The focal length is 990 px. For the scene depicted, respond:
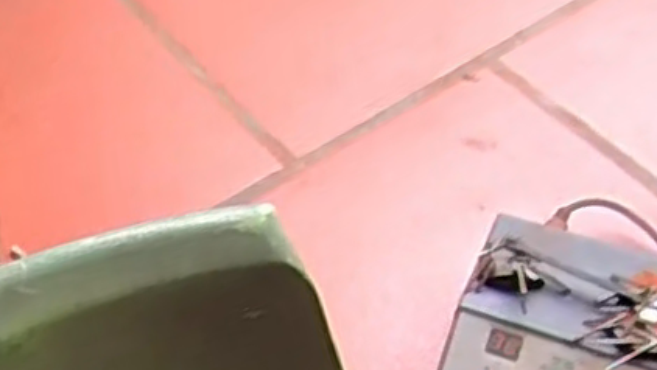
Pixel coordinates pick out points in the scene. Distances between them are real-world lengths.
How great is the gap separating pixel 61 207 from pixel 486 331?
47.3 centimetres

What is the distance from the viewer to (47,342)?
1.118 ft

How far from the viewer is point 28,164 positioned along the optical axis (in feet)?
3.410

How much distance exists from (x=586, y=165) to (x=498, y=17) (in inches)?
8.88

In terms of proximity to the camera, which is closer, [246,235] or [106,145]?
[246,235]

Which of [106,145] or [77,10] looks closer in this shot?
[106,145]

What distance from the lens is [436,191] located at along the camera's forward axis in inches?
37.23

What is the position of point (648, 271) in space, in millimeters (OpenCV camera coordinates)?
(255, 69, 795)

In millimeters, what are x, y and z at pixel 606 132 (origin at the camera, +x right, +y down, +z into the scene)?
(287, -54, 1033)

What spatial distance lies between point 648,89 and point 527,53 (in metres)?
0.133

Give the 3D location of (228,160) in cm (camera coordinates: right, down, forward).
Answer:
(-10.2, -2.4, 100.3)

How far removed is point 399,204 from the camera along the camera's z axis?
0.932 m

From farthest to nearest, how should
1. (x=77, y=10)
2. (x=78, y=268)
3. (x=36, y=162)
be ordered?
(x=77, y=10) > (x=36, y=162) > (x=78, y=268)

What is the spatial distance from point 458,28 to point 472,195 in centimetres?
23.8

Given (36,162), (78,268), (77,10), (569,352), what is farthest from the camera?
(77,10)

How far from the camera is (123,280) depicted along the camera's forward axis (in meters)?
0.347

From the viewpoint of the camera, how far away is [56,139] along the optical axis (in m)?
1.053

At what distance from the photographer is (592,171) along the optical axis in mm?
955

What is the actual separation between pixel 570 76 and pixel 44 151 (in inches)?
22.27

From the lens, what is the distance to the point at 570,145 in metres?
0.986

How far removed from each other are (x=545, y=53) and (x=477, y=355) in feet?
1.400

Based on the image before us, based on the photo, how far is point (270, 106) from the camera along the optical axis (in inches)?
40.74

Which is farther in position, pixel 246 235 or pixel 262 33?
pixel 262 33
